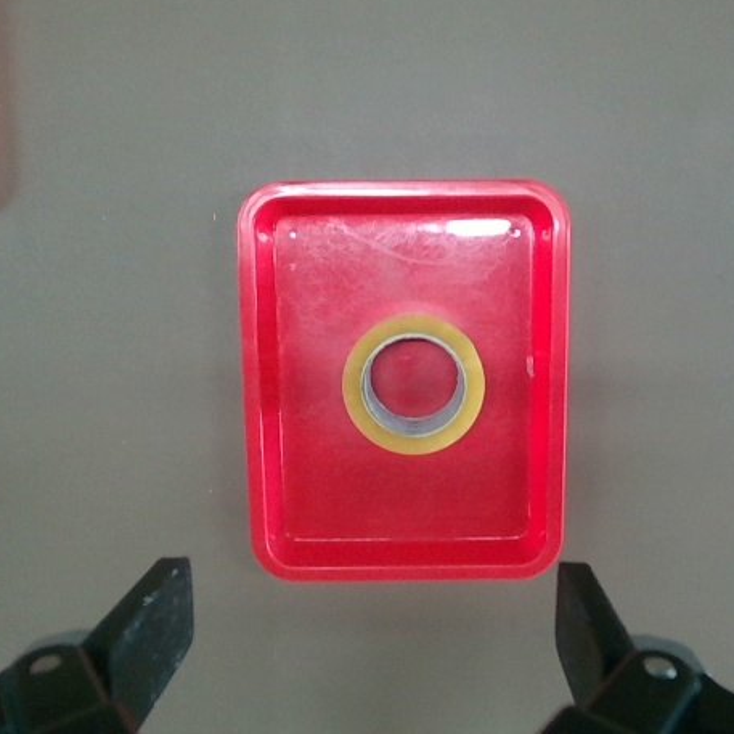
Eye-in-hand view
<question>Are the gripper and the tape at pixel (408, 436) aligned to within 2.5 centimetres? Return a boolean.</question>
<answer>False</answer>
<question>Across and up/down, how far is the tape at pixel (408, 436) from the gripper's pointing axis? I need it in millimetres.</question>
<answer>4 millimetres right, then 46 millimetres down</answer>
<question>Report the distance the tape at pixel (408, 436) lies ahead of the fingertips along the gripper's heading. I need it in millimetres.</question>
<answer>327 millimetres</answer>
